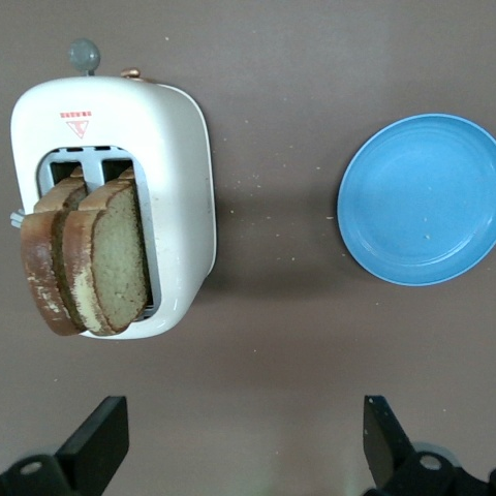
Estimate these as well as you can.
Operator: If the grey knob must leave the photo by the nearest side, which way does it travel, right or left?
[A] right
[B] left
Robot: B
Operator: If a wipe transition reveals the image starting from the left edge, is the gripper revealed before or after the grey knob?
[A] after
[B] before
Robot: A
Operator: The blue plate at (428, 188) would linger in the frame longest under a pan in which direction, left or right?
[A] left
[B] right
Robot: B
